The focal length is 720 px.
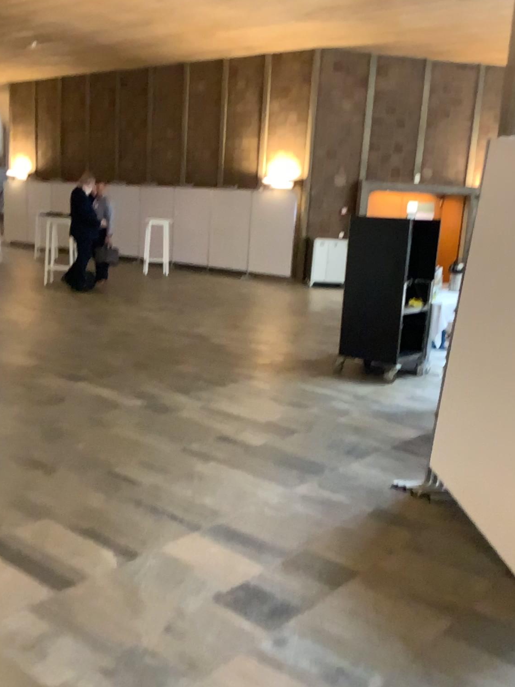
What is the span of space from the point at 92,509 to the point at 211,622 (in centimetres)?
114

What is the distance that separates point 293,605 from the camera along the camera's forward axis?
283 centimetres

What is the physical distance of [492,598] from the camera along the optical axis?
2.98 metres

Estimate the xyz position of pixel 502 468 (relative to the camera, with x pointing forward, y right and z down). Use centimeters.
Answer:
(327, 110, 56)

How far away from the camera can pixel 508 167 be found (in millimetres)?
3362

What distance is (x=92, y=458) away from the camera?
14.0 ft

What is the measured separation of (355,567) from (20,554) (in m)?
1.45

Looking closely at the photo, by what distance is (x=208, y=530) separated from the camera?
3445 mm

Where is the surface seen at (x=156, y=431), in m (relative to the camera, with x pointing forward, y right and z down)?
(4.81, -0.67, 0.58)

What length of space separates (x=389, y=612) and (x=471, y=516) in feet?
3.13

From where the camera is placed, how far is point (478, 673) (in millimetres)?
2471

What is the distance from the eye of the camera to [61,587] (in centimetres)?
283

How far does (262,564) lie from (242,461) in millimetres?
1263

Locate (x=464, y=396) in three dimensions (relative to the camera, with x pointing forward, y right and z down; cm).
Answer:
(374, 106, 27)

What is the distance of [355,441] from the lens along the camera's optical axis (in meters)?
4.91

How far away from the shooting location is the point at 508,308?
3.30 meters
